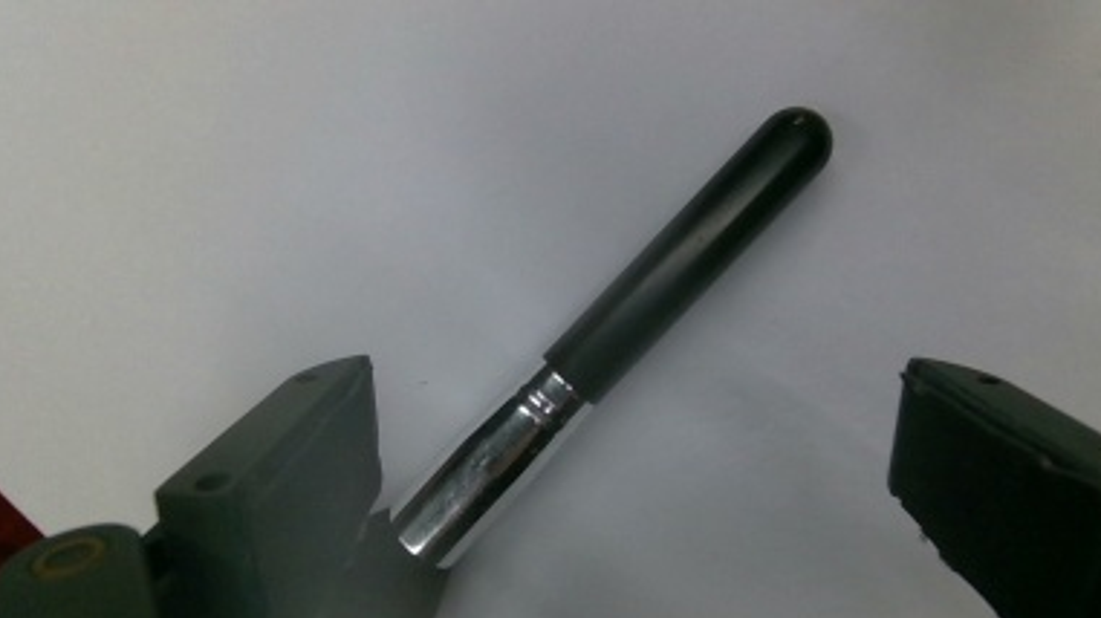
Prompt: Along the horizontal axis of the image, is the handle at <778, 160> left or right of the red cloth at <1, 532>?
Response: Right

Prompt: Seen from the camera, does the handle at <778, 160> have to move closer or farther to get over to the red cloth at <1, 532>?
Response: Farther

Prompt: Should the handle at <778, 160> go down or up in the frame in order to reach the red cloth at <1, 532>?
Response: Down

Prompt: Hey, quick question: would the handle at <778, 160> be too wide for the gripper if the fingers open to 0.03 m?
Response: No

